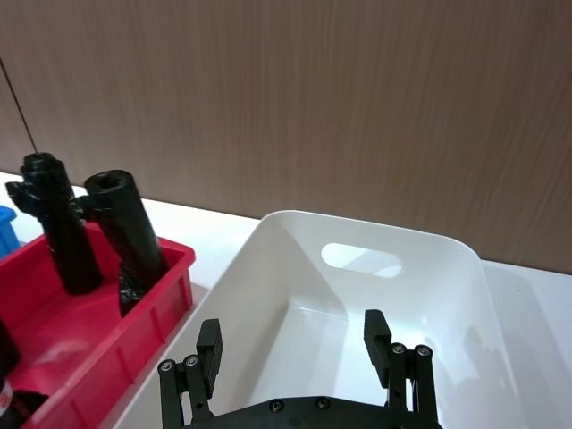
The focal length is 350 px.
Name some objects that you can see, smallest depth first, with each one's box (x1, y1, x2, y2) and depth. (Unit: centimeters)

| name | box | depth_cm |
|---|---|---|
| red plastic bin | [0, 224, 195, 429] | 33.9 |
| white plastic bin | [121, 211, 526, 429] | 39.4 |

